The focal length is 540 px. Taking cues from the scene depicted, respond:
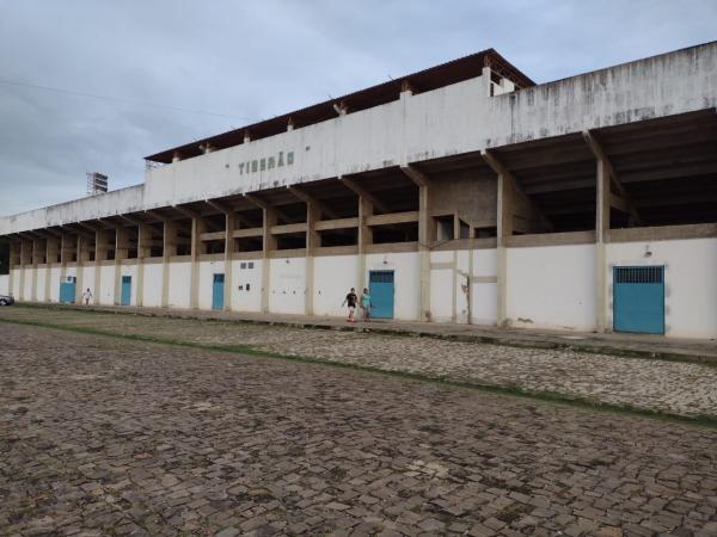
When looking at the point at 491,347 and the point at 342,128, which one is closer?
the point at 491,347

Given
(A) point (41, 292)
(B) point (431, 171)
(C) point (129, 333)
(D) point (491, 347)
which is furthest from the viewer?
(A) point (41, 292)

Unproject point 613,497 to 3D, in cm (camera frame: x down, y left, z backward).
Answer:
(170, -189, -400)

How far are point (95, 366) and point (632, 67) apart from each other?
18.0 metres

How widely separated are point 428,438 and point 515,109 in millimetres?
17383

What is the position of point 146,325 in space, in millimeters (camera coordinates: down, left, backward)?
(2333, 8719, -22203)

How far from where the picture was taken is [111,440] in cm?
520

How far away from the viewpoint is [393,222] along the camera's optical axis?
25.5 meters

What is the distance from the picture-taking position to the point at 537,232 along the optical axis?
24.1m

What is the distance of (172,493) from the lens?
393 centimetres

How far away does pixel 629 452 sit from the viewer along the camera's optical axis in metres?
5.18

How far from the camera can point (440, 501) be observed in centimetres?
386

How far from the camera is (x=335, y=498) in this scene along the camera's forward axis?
3.89 meters

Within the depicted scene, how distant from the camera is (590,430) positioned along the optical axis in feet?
19.9

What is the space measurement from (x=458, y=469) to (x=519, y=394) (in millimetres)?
4116

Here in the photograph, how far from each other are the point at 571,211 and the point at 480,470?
21.8 meters

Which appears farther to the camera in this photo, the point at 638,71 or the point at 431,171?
the point at 431,171

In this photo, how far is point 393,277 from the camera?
25.3 m

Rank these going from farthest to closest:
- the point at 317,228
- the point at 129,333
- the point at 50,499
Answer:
1. the point at 317,228
2. the point at 129,333
3. the point at 50,499

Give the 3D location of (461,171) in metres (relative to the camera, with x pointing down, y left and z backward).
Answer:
(-4.27, -4.54, -23.70)

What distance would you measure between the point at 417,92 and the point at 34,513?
23962 mm

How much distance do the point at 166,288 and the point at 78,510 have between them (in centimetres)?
3572

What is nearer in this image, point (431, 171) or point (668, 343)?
point (668, 343)
